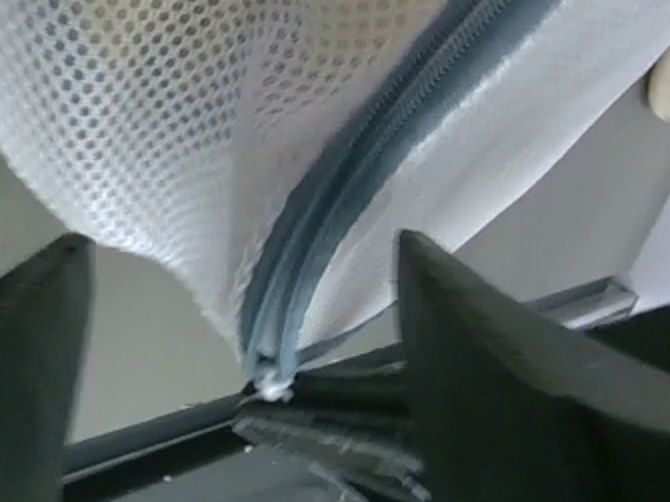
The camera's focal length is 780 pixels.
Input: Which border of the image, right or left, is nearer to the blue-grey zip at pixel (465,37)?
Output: right
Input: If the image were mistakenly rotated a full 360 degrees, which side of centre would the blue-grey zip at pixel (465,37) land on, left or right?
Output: right
